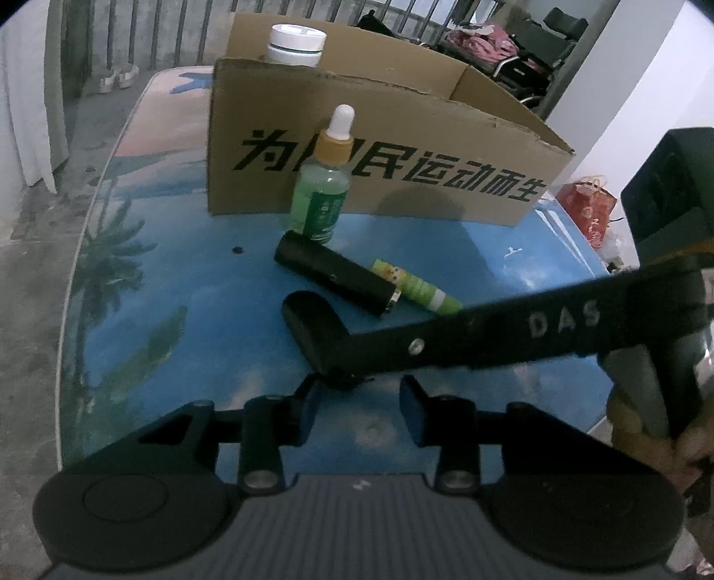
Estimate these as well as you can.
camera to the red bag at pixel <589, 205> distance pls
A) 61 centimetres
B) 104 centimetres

B

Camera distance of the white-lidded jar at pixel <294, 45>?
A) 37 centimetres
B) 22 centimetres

B

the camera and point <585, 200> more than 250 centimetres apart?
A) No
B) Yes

A

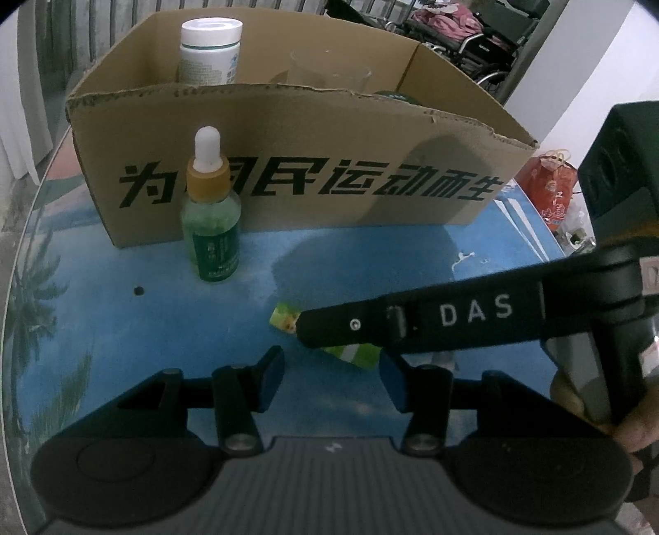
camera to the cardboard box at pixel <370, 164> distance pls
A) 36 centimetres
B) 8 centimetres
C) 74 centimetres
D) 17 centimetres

D

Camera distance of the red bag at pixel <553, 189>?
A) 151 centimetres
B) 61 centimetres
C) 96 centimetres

C

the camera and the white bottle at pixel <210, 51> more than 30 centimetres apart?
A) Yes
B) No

B

